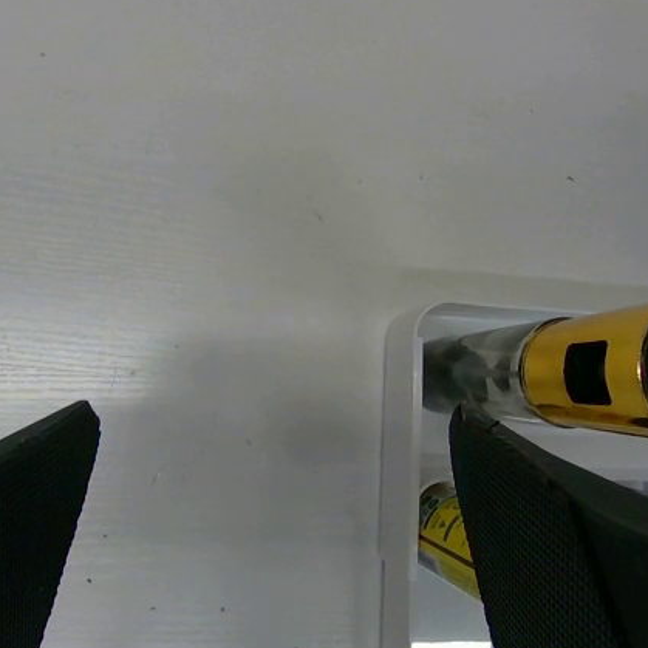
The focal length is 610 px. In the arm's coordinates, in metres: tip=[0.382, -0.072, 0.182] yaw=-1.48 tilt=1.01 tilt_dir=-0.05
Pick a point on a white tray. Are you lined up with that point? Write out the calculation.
White tray: at (436, 624)
Where the gripper would land if it went straight down: (214, 411)
Error right in the image ≈ 0.120 m
Error up in the image ≈ -0.112 m
Image right, in the arm's axes = (cos(yaw), sin(yaw)) = (cos(-1.48), sin(-1.48)) = (0.091, -0.996)
Image up, in the arm's axes = (-sin(yaw), cos(yaw)) = (0.996, 0.091)
Move = error right × image right + error up × image up = 0.120 × (0.091, -0.996) + (-0.112) × (0.996, 0.091) = (-0.101, -0.130) m
New position = tip + move = (0.382, -0.072) + (-0.101, -0.130) = (0.281, -0.202) m
Length of the move = √((-0.101)² + (-0.130)²) = 0.165 m
Lined up (within 0.02 m)? 0.165 ≥ 0.02, so no
